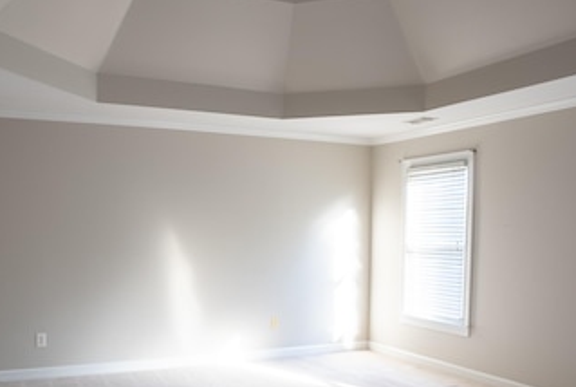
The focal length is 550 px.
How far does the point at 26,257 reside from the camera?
4693 mm

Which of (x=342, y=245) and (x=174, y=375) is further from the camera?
(x=342, y=245)

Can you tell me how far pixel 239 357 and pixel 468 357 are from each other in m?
2.25

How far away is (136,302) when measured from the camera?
5193 millimetres

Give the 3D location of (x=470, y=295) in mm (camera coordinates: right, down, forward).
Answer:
(1691, 995, 5525)

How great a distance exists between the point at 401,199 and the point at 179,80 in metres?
2.79

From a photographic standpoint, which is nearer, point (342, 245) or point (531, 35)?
point (531, 35)

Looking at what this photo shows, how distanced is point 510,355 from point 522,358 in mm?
117

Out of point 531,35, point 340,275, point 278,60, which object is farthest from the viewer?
point 340,275

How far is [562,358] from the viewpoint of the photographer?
478cm

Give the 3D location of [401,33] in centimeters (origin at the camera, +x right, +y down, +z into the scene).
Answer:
(88, -127, 495)

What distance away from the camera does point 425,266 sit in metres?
6.03

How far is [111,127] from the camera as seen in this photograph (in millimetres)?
5188

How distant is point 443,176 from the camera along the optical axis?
5.92 m

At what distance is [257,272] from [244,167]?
3.69 ft

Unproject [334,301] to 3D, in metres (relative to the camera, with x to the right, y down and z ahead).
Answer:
(0.52, 1.26, 6.47)

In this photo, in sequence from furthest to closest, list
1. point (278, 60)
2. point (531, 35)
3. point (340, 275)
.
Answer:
1. point (340, 275)
2. point (278, 60)
3. point (531, 35)

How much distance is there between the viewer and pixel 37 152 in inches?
190

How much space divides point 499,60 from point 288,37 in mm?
1649

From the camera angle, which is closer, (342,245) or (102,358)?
(102,358)

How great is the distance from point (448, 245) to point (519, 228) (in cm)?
76

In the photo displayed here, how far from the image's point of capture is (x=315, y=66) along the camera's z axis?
5.22 m

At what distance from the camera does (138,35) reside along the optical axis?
442cm
